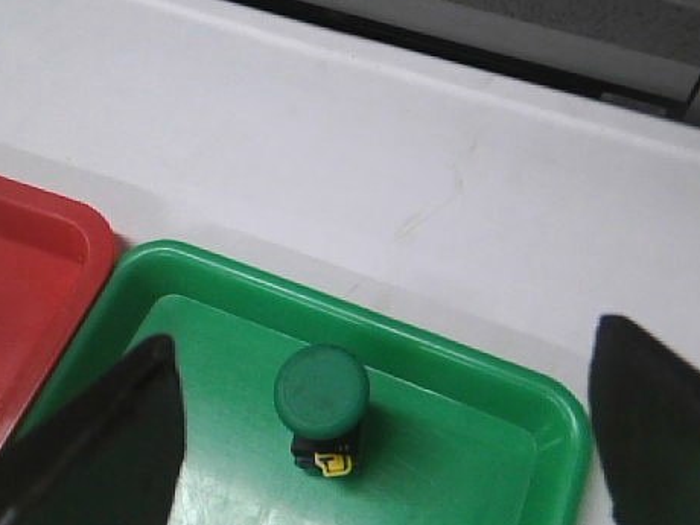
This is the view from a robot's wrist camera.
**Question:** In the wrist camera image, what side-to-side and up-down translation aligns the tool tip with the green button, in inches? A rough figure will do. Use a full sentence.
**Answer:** To line the gripper up with the green button, it should move 1 inch left and 4 inches down.

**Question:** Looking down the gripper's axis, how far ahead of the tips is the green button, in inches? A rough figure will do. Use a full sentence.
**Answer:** Moving straight along its axis, the tool tip reaches the level of the green button after 6 inches.

